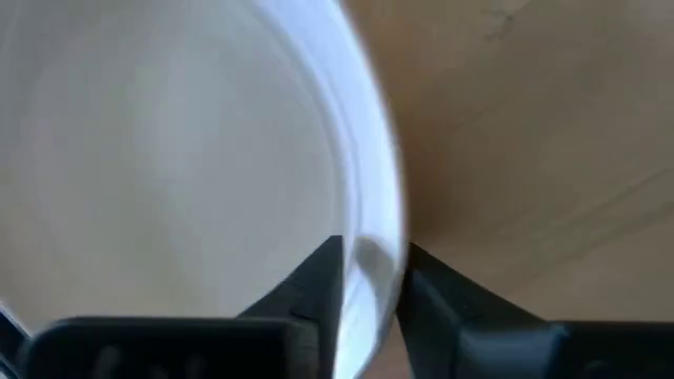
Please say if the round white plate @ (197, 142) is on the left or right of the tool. left
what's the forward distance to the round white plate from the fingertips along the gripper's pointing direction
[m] approx. 0.030 metres
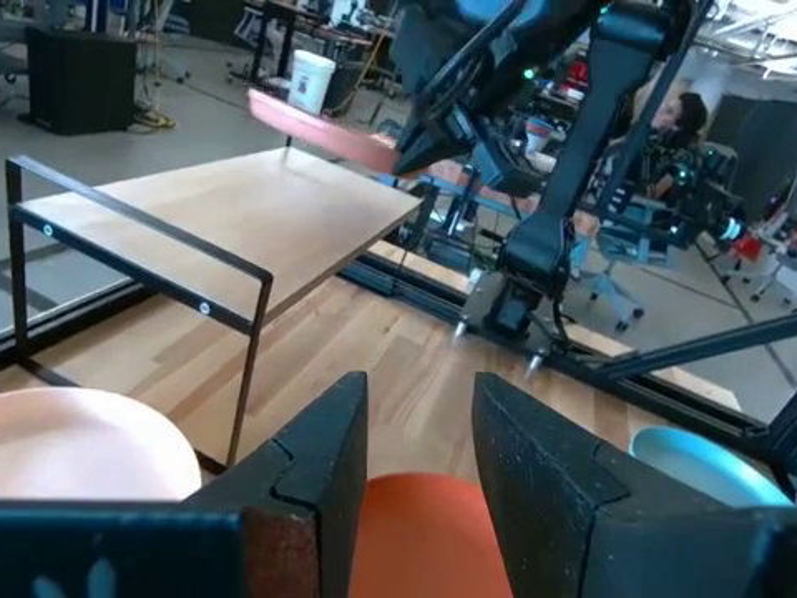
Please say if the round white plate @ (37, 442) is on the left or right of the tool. left
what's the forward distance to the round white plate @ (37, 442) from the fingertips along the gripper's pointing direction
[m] approx. 0.230 metres
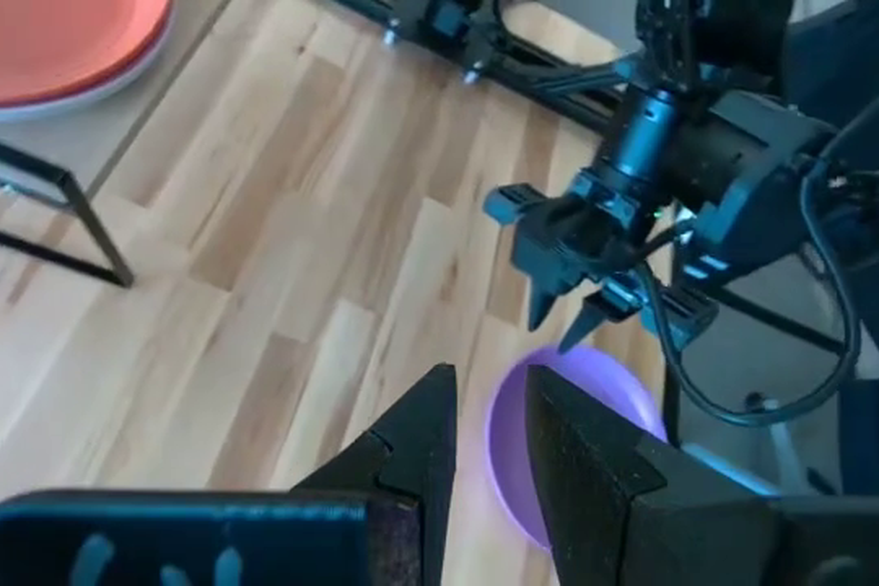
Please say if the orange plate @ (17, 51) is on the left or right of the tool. left
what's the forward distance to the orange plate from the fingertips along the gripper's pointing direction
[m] approx. 0.215 metres
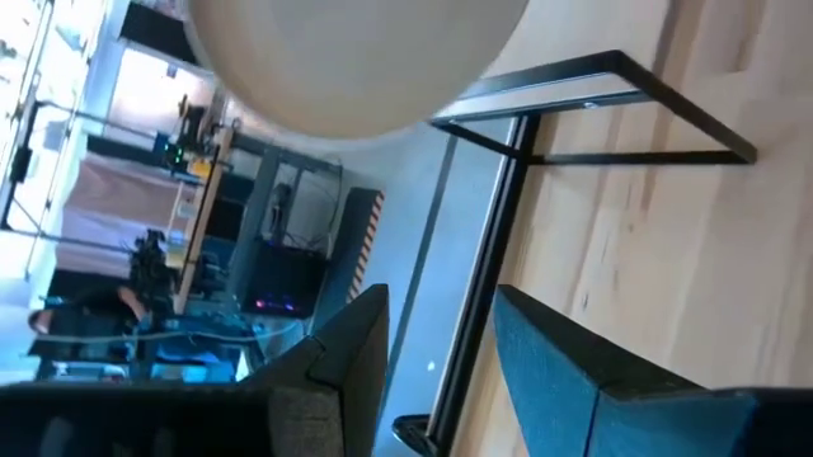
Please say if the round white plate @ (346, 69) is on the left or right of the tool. left
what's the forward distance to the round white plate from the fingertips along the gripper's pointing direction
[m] approx. 0.149 metres
